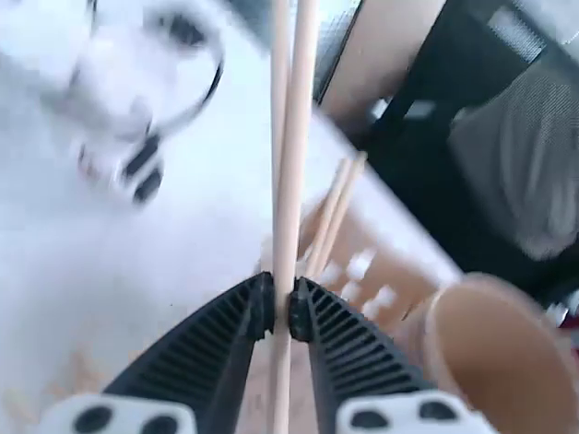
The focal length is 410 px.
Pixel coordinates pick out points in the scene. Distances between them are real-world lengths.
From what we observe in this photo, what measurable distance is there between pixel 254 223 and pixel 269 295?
0.274 m

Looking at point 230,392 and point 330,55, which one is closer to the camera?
point 230,392

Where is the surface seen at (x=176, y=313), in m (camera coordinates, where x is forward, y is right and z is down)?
(0.319, -0.086, 0.074)

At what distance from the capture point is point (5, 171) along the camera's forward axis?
325 mm

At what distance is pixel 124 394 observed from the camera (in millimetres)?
80

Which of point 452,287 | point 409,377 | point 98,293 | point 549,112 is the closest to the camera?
point 409,377

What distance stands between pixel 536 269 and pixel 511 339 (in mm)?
528

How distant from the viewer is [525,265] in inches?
26.02

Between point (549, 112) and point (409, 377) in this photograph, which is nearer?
point (409, 377)

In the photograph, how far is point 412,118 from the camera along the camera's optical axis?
73.6 cm

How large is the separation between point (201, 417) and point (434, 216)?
72.4cm

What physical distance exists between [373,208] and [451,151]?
0.310m

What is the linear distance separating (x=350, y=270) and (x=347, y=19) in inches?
37.83

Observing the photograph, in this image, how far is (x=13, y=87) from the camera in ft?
1.207

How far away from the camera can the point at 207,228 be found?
373mm

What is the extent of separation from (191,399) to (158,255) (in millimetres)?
271

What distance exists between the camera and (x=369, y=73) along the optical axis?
1165 mm

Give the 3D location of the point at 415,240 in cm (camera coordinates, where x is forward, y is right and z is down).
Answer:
(47.6, 14.5, 2.8)

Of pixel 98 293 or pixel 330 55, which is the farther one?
pixel 330 55

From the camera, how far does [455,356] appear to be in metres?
0.225

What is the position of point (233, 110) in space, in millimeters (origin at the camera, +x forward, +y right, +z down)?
(471, -63, -121)

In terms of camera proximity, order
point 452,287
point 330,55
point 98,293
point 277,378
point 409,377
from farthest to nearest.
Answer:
1. point 330,55
2. point 98,293
3. point 452,287
4. point 277,378
5. point 409,377

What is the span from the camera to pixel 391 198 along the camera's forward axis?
1.645 feet
